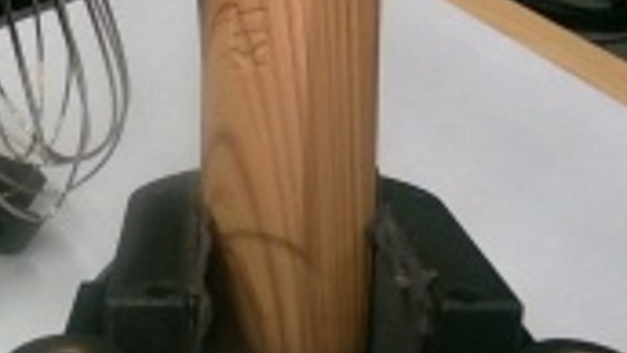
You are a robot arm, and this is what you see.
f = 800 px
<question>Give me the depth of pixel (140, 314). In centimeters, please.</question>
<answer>In this image, the depth of pixel (140, 314) is roughly 7.3 centimetres.</answer>
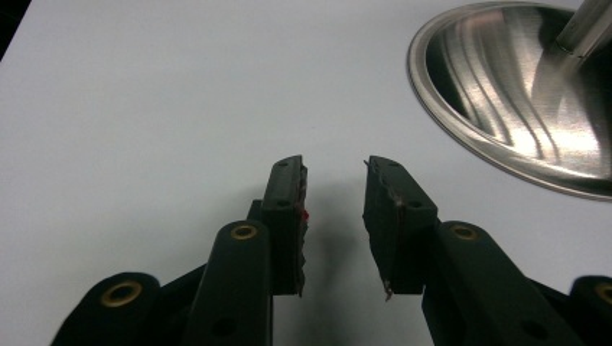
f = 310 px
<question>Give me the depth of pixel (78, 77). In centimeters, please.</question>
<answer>In this image, the depth of pixel (78, 77) is roughly 16.8 centimetres.</answer>
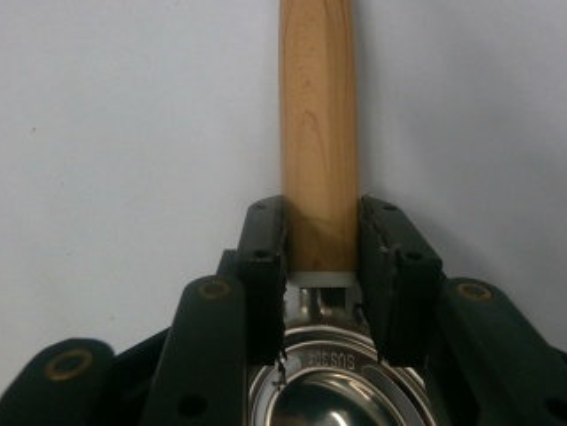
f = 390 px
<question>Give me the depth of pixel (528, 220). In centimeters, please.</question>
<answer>In this image, the depth of pixel (528, 220) is roughly 10.8 centimetres.</answer>
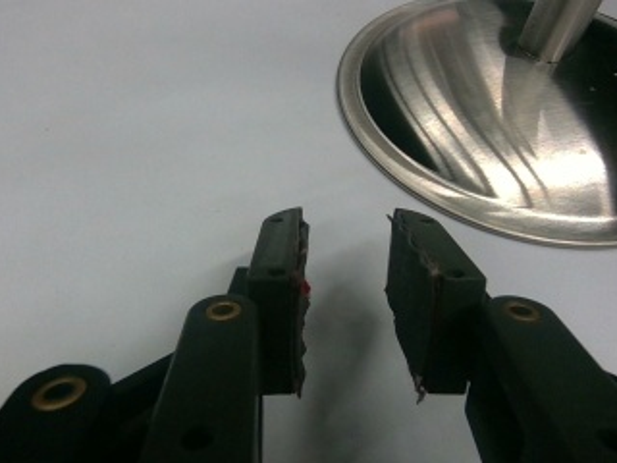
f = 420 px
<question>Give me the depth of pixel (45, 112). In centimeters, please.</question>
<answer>In this image, the depth of pixel (45, 112) is roughly 16.3 centimetres.</answer>
